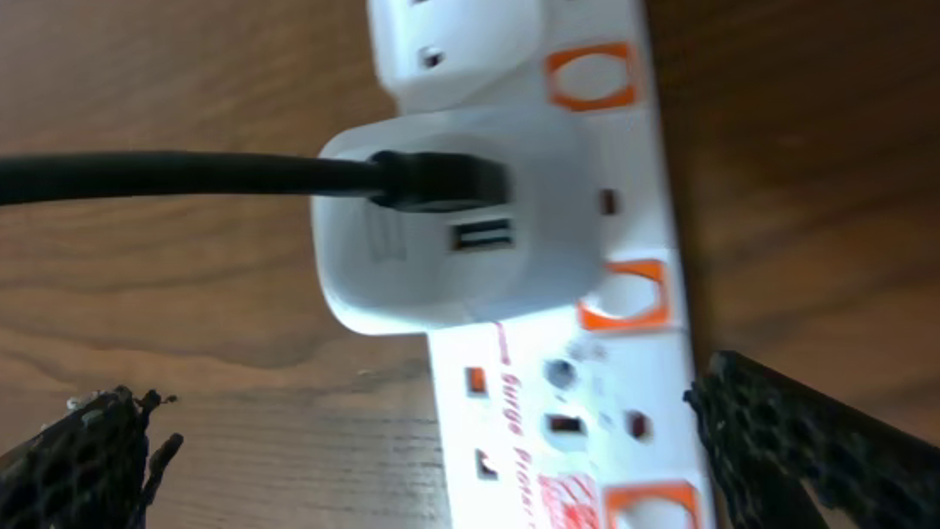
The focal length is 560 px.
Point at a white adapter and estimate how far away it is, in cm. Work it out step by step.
Pixel: (424, 272)
Edge pixels: (315, 236), (594, 200)
Span in the image = √((594 − 315)² + (236 − 200)²) = 281 px
Real span ≈ 6.4 cm
Distance = focal length × real span ÷ span in the image = 560 × 6.4 ÷ 281 = 12.8 cm
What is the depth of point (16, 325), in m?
0.285
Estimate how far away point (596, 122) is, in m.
0.137
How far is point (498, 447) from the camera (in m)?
0.150
